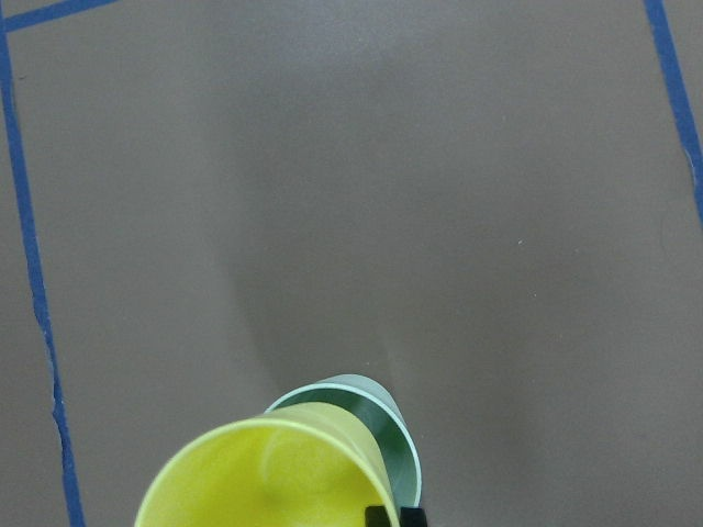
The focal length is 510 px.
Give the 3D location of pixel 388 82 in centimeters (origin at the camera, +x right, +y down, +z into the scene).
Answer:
(2.2, -10.9, 31.0)

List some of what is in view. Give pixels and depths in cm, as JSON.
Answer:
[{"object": "yellow cup", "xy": [264, 472], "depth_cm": 21.3}]

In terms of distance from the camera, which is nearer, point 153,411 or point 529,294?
point 529,294

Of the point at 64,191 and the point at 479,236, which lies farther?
the point at 64,191

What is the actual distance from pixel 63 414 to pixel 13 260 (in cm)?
10.5

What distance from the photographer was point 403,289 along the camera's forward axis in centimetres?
30.4

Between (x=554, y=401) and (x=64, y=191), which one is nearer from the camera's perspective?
(x=554, y=401)

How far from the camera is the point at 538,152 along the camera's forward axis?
0.299 metres

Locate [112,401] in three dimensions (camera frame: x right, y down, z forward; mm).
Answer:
(-151, 88, 320)

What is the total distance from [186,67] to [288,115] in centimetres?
7.4

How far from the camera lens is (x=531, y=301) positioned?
0.296 m

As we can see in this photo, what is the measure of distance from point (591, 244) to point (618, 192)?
34 mm

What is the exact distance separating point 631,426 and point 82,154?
0.374 m

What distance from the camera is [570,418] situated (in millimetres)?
292

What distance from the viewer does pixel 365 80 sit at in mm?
311

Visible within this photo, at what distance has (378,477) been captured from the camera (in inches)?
6.29

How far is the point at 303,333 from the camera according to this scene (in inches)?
12.17

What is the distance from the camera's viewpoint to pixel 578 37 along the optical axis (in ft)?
0.981
